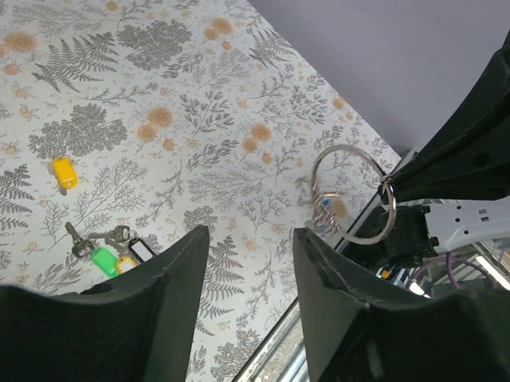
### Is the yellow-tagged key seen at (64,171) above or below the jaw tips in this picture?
above

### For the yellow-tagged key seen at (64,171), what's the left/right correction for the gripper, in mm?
left: 263 mm

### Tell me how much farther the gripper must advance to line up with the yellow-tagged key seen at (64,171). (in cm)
21.8 cm

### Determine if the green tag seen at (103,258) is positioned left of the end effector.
yes

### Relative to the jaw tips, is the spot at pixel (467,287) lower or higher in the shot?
lower

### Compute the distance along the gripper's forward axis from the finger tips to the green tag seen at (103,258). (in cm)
11.5 cm

